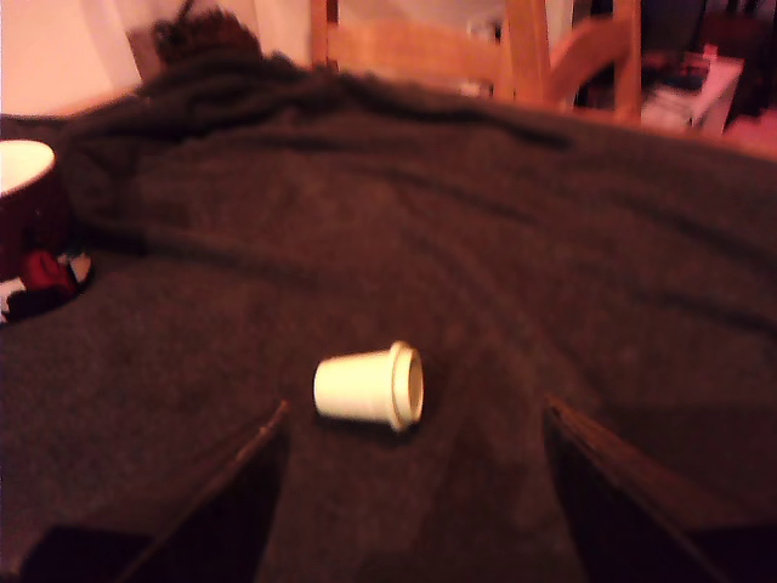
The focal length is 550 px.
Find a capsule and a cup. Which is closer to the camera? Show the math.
Capsule: at (369, 386), depth ≈ 23.1 cm
Cup: at (30, 201), depth ≈ 29.4 cm
Comparison: 23.1 < 29.4
Closer to the camera: capsule
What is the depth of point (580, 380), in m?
0.257
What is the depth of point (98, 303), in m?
0.326
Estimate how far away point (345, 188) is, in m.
0.421
